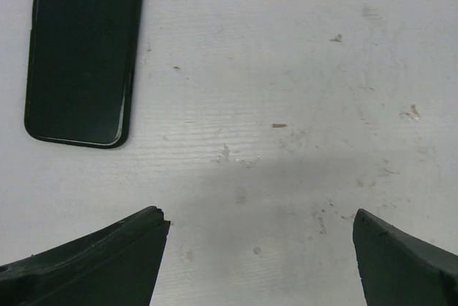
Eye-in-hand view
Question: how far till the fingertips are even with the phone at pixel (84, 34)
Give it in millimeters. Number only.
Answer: 155

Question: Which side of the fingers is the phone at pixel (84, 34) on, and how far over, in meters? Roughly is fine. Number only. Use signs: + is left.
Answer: 0.14

